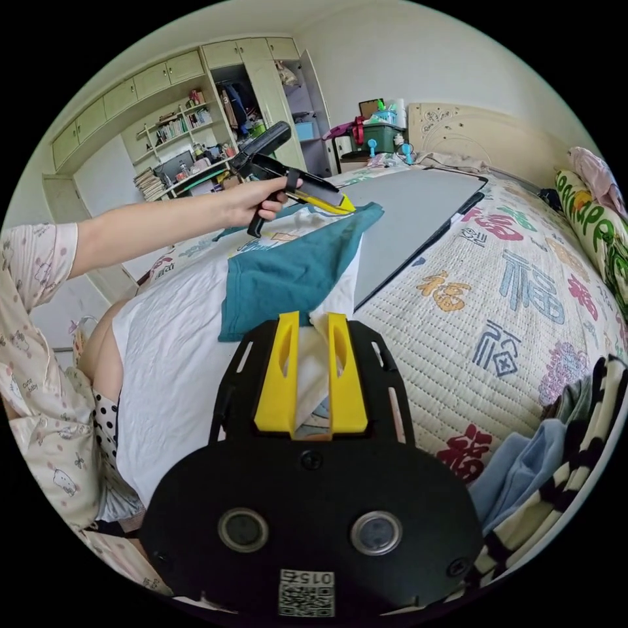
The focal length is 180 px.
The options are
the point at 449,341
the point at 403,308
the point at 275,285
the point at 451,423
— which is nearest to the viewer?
the point at 451,423

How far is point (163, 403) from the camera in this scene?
226 millimetres

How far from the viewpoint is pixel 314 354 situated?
0.235 m

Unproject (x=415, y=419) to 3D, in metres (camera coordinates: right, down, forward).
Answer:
(0.112, 0.112, 0.169)

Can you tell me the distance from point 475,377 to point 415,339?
9.7 cm

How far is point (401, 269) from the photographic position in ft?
0.994

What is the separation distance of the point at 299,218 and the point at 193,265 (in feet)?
1.318

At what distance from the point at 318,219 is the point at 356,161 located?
86.91 inches

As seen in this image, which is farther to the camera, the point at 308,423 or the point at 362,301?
the point at 362,301

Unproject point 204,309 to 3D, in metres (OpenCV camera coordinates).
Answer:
(-0.238, -0.022, 0.357)

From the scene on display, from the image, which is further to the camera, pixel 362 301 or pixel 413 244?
pixel 413 244

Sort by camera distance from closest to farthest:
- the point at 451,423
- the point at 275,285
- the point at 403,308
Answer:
the point at 451,423
the point at 403,308
the point at 275,285

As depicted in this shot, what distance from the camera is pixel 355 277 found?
295 mm

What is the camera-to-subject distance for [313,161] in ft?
9.685

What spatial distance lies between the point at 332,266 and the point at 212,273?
358mm

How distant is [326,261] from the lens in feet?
1.059

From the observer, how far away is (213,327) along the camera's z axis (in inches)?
12.16

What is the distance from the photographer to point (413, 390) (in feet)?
0.621

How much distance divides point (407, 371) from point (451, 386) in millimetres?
59

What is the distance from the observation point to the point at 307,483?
39 millimetres

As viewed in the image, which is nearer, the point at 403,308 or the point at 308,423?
the point at 308,423

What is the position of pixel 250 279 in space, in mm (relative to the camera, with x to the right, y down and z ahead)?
(-124, -76, 339)

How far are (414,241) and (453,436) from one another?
13.96 inches
